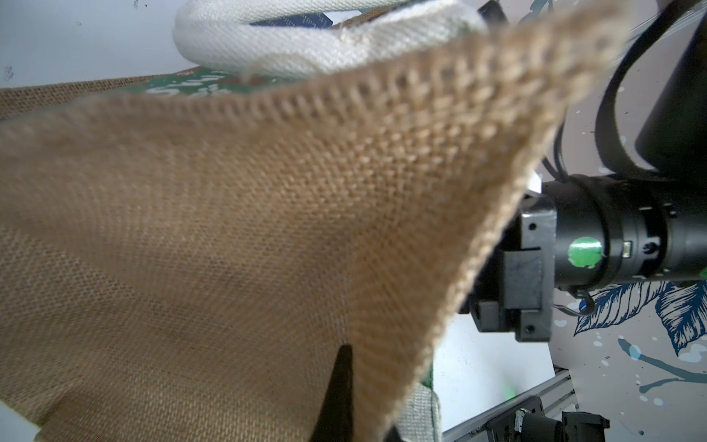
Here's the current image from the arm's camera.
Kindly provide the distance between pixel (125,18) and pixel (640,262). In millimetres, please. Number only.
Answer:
454
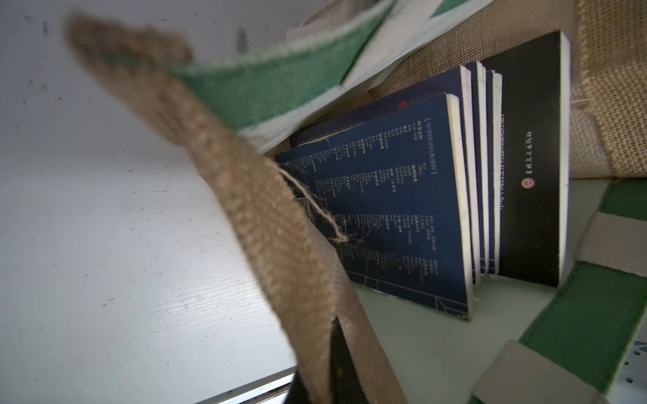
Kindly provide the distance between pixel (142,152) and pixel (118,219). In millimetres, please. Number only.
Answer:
63
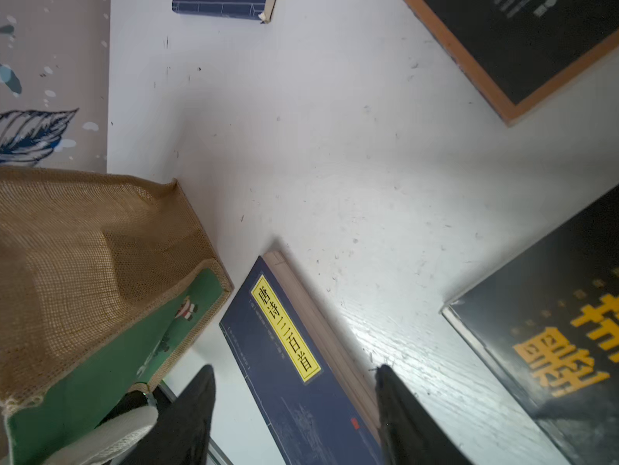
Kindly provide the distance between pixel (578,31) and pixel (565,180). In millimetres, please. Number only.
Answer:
66
